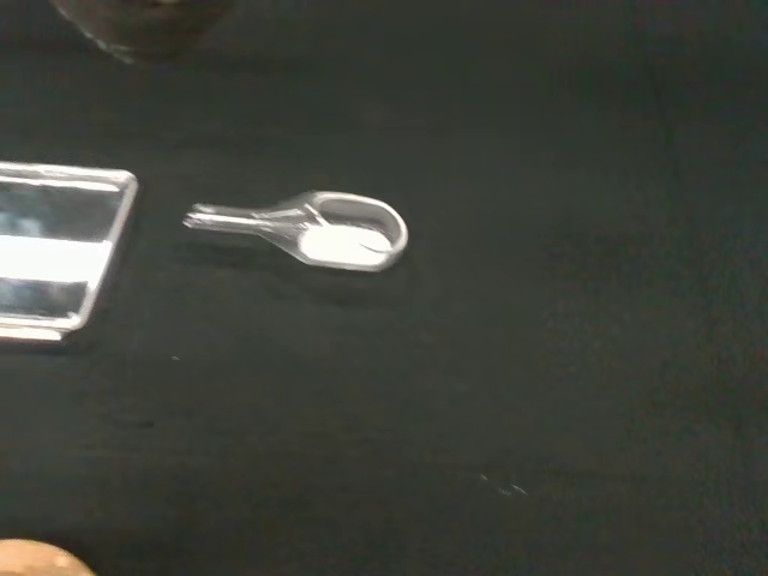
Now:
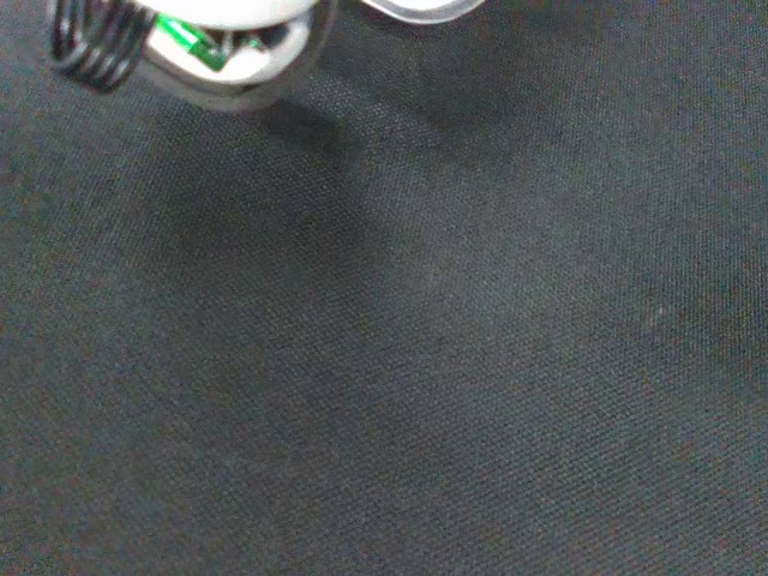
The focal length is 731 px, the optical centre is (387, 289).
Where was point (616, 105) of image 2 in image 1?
[452, 303]
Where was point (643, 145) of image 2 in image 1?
[465, 318]
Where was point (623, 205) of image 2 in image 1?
[458, 344]
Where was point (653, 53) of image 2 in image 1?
[466, 278]
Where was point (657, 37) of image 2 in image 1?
[468, 271]
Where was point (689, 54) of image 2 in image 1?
[482, 276]
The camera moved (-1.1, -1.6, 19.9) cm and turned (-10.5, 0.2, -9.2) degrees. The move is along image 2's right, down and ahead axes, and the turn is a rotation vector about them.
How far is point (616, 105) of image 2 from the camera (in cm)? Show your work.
Same point in image 1: (452, 303)
Lens distortion: small
Corrected for the turn = (452, 303) rotated by (10.5, -0.2, 9.2) degrees = (458, 179)
Disparity in x = 458 - 616 = -158 px
Pixels from centre = 458 - 387 = 71 px
Depth = (focal length * move right - pixels from centre * move ahead) / disparity = (731 * (-1.1) - 71 * 19.9) / (-158) = (-804.1 - 1412.9) / (-158) = -2217 / (-158) = 14.0 cm
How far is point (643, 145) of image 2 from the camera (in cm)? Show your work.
Same point in image 1: (465, 318)
Lens distortion: small
Corrected for the turn = (465, 318) rotated by (10.5, -0.2, 9.2) degrees = (468, 196)
Disparity in x = 468 - 643 = -175 px
Pixels from centre = 468 - 387 = 81 px
Depth = (focal length * move right - pixels from centre * move ahead) / disparity = (731 * (-1.1) - 81 * 19.9) / (-175) = (-804.1 - 1611.9) / (-175) = -2416 / (-175) = 13.8 cm
